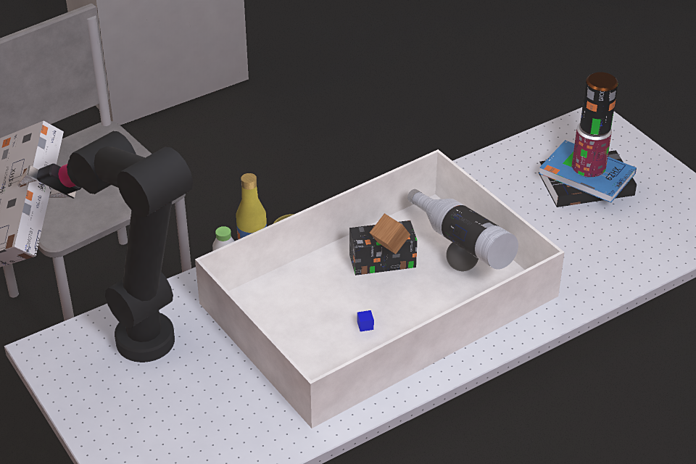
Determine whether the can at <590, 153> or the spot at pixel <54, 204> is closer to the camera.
the can at <590, 153>
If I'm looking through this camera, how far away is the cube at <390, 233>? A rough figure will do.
9 feet
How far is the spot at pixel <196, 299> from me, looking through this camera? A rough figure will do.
9 feet
